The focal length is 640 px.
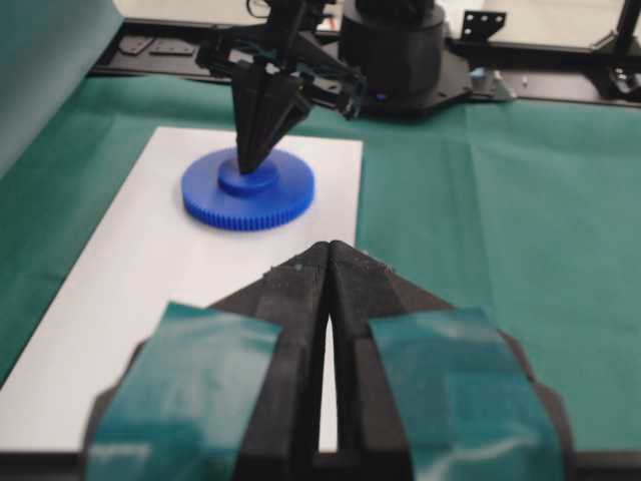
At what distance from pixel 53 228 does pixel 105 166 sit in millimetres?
111

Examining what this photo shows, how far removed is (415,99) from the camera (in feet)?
2.43

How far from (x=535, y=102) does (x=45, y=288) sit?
577mm

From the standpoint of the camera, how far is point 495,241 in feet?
1.84

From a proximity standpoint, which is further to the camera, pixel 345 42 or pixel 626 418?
pixel 345 42

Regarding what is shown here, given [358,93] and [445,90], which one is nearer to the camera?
[358,93]

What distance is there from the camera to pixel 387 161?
662 millimetres

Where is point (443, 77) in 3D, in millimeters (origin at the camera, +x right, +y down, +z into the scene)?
(167, -198, 793)

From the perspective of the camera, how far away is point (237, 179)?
1.889ft

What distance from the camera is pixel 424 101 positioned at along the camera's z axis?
0.74 metres

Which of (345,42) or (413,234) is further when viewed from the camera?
(345,42)

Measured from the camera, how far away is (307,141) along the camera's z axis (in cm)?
68.2

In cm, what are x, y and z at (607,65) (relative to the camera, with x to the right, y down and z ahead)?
(41.8, -23.9, 88.8)

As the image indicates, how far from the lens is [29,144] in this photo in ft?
2.26

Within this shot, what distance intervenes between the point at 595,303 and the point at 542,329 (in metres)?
0.06

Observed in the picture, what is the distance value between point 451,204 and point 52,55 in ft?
1.68

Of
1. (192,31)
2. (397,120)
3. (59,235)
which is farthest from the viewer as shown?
(192,31)

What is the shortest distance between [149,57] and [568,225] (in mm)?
618

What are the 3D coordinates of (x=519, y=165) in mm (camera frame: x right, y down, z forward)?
(219, -74, 664)

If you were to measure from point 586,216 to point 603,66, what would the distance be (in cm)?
40.0

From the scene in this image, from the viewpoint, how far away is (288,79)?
1.751 feet

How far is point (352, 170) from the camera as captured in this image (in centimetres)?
63.6

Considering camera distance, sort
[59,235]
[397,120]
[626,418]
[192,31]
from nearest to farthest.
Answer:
[626,418] → [59,235] → [397,120] → [192,31]
